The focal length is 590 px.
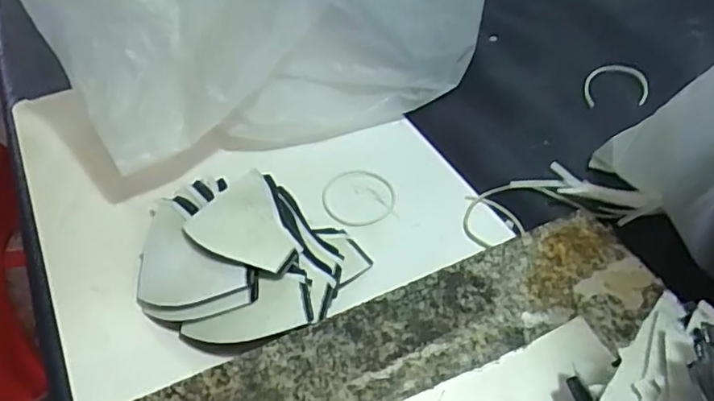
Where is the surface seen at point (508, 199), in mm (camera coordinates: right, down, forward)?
(97, -1, 375)

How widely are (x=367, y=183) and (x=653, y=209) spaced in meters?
0.176

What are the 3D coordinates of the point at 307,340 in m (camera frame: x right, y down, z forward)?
(-0.024, 0.068, 0.287)

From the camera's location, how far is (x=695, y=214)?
0.299 meters

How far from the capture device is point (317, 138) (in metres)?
0.421

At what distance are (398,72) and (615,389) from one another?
260mm

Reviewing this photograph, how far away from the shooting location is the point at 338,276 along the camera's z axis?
1.098ft

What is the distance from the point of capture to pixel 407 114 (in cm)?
43.2

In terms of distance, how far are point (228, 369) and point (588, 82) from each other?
34.5cm

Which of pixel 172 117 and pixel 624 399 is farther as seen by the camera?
pixel 172 117

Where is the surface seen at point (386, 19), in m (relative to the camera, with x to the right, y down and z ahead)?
(0.019, -0.118, 0.386)

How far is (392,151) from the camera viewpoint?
0.412m

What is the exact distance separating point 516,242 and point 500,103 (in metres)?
0.155

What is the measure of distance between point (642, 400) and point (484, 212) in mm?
176

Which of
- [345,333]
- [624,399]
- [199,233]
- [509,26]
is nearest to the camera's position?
[624,399]

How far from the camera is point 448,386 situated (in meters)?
0.268

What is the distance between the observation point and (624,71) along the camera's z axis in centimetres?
46.0

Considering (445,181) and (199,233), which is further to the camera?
(445,181)

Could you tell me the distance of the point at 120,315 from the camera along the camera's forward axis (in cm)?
32.9

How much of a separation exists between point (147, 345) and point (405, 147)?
8.27 inches

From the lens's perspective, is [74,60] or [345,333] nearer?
[345,333]

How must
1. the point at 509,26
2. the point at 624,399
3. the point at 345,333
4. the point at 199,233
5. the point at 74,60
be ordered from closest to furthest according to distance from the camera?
1. the point at 624,399
2. the point at 345,333
3. the point at 199,233
4. the point at 74,60
5. the point at 509,26

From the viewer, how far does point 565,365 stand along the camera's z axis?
271 mm
